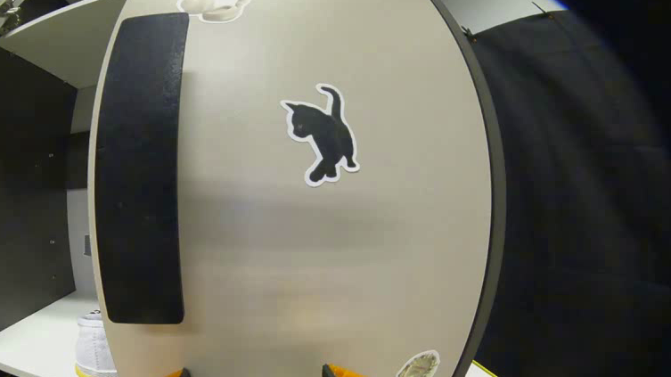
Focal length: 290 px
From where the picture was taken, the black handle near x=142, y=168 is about 8.8 centimetres away.
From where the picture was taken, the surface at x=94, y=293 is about 30.5 centimetres away.
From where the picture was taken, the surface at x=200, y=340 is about 10.6 centimetres away.
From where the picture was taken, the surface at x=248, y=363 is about 11.4 centimetres away.
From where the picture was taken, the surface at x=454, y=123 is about 17.2 centimetres away.
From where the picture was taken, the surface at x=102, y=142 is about 8.2 centimetres away.
